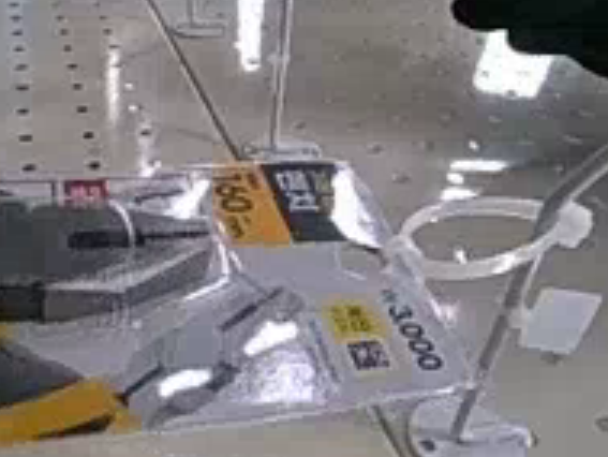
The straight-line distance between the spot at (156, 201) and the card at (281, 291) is 1.4 inches.
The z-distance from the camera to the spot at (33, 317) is 4.5 inches.
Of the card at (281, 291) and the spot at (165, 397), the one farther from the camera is the card at (281, 291).
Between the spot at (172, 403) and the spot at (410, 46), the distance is 16.5 inches.
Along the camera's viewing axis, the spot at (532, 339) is 7.0 inches out.
